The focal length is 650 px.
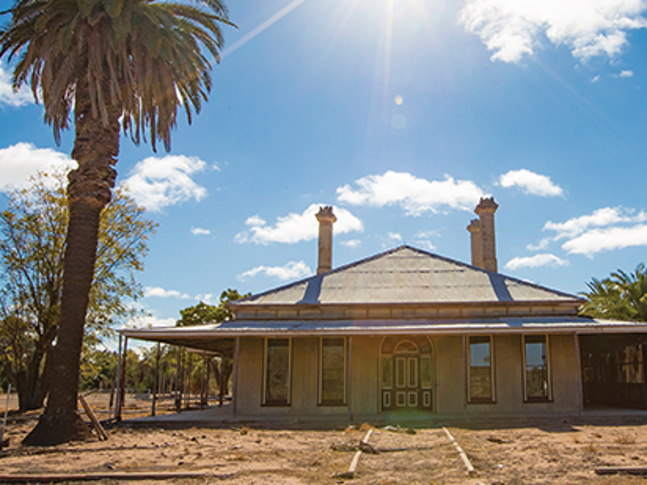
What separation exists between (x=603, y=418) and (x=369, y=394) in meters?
6.73

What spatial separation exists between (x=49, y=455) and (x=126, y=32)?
8.44m

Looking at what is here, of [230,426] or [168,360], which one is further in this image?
[168,360]

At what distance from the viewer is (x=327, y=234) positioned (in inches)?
1025

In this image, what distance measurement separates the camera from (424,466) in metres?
9.87

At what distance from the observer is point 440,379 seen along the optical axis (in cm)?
1957

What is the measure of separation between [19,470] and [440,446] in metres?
6.89

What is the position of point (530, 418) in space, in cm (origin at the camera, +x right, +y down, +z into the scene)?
(579, 492, 1790)

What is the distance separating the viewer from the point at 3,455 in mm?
12575

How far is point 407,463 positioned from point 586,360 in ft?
54.0

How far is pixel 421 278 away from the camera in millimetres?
22653

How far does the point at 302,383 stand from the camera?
65.7 feet

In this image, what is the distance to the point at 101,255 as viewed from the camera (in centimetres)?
2748

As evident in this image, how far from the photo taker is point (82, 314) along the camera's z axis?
14.6 metres

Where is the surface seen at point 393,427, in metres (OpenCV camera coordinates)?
(1.69, 4.36, 15.49)

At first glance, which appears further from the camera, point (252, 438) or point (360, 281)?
point (360, 281)

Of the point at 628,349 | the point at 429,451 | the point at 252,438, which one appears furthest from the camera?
the point at 628,349

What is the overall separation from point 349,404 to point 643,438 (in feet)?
28.1

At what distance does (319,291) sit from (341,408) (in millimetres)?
4263

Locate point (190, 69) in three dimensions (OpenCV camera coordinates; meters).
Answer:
(-3.09, -4.10, 15.75)

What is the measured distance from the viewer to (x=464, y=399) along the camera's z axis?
1935cm

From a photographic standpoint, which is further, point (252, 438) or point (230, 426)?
point (230, 426)

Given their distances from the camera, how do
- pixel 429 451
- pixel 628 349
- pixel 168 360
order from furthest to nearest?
pixel 168 360, pixel 628 349, pixel 429 451
